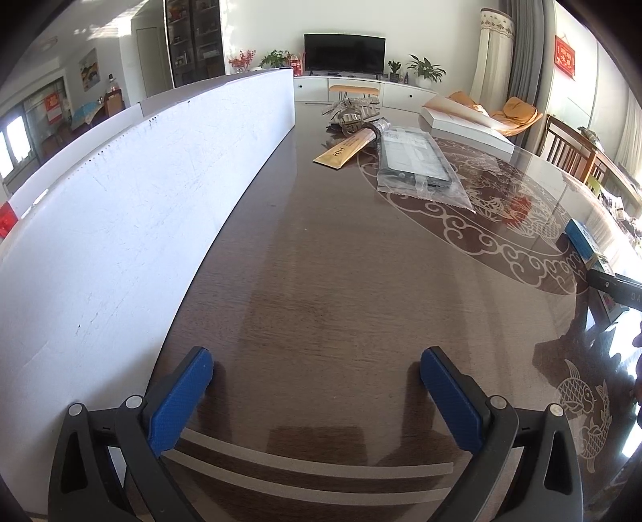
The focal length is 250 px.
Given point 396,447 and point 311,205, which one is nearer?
point 396,447

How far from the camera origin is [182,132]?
0.105m

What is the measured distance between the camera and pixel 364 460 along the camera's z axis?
0.287 ft

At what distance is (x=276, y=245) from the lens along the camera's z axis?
0.172 m

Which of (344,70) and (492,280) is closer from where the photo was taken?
(492,280)

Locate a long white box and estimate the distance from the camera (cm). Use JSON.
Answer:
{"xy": [120, 209], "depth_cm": 7.7}

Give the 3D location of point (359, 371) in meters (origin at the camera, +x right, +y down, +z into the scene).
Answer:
(0.022, 0.046, 0.116)

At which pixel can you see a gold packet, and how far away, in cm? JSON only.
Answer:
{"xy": [345, 151], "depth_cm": 25.7}

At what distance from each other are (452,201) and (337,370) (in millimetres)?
197

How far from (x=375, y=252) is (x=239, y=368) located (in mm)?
114

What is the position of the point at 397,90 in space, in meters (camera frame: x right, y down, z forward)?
(0.881, -2.000, 1.991)

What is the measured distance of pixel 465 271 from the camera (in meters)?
0.155

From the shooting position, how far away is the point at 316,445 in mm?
93

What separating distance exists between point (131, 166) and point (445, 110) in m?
0.606

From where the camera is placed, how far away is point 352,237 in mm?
177

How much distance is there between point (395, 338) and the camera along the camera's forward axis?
0.126m

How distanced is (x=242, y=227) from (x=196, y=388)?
129mm

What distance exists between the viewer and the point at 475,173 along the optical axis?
0.264 metres

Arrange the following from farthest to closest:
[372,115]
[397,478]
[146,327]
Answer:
[372,115]
[146,327]
[397,478]
